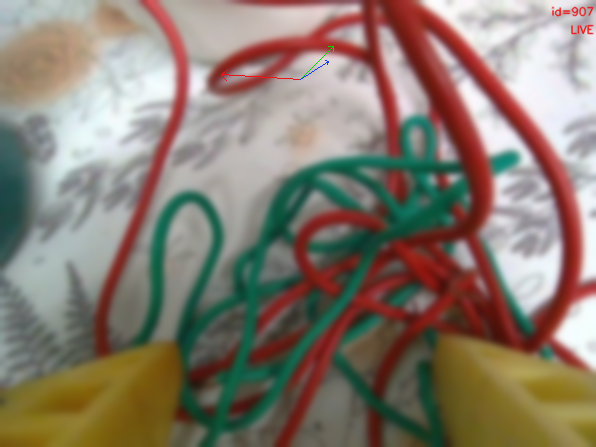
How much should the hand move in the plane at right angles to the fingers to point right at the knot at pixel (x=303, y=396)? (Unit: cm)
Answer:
Move the gripper 0.1 cm left and 0.6 cm down.
